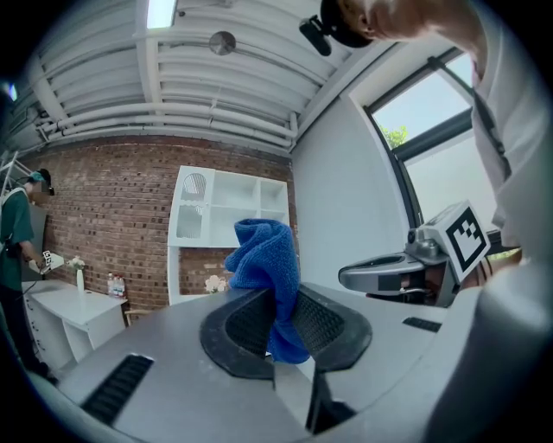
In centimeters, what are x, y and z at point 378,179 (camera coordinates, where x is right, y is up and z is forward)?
(71.6, 29.4, 79.1)

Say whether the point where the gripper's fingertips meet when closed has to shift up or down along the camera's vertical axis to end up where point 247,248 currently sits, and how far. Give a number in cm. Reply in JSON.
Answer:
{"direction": "up", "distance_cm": 3.1}

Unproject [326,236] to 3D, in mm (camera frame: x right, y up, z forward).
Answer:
(458, -163, 1226)

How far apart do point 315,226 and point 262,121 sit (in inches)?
49.55

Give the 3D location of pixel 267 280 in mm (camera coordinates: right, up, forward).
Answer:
(-9, -46, 94)

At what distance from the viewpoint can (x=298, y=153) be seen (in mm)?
1691

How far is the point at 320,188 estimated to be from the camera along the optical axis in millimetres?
1317

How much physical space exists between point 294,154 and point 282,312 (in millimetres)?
2003

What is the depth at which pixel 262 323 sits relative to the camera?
8.4 centimetres

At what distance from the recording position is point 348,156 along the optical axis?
1.013 metres

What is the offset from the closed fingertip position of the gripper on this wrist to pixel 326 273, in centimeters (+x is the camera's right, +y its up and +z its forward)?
(44.8, -47.1, 106.4)

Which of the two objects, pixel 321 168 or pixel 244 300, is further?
pixel 321 168

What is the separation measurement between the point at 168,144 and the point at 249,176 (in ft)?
3.673

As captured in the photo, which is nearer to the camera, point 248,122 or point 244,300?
point 244,300

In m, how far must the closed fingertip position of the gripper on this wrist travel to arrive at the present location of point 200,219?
0.973

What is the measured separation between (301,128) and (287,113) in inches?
11.86

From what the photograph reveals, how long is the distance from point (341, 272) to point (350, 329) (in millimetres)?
126

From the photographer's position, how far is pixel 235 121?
118.3cm

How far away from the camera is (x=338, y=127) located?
1.098m

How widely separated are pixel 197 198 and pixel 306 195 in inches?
45.12

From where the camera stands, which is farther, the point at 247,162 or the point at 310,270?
the point at 247,162

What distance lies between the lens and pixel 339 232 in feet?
3.588

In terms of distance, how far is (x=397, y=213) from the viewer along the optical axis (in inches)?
26.43

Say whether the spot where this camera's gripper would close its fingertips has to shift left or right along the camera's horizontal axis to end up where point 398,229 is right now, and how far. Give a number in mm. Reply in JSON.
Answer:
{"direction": "right", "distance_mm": 757}

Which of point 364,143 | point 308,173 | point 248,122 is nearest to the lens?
point 364,143

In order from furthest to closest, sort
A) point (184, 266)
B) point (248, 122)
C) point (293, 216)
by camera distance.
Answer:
point (293, 216) → point (248, 122) → point (184, 266)

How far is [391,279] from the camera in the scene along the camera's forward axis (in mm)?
106
